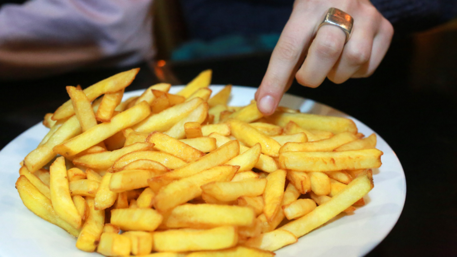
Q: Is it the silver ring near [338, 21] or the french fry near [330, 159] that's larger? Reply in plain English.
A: Looks like the french fry.
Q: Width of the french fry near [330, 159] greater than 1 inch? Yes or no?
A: no
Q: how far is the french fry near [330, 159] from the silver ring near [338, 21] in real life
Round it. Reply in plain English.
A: Straight line: 4 inches.
